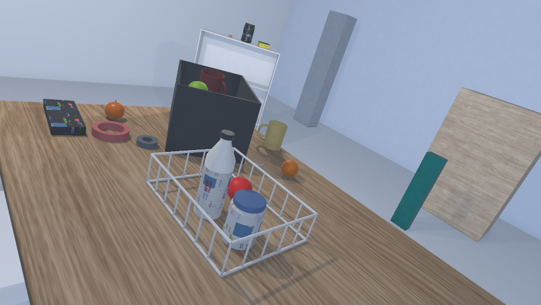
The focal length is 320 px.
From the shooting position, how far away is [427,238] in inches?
98.08

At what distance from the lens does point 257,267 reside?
66.9cm

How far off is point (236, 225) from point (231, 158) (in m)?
0.148

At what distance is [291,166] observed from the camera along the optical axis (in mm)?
1073

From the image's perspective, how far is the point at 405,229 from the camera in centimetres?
249.4

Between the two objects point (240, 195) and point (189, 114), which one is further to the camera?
point (189, 114)

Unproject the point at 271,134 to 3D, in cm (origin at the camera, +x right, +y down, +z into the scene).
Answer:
(0.4, -7.3, 126.3)

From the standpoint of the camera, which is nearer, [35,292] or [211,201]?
[35,292]

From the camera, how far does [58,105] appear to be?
101.1 centimetres

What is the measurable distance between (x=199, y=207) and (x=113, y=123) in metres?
0.558

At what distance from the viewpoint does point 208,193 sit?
28.91 inches

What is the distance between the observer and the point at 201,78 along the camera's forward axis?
1.201 m

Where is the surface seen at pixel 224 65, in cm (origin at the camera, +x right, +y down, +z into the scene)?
(-39.5, -74.1, 272.8)

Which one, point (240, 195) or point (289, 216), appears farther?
point (289, 216)

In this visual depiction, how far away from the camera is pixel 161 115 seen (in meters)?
1.270

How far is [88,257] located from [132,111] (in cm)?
76.8

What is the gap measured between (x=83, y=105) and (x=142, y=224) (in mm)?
677

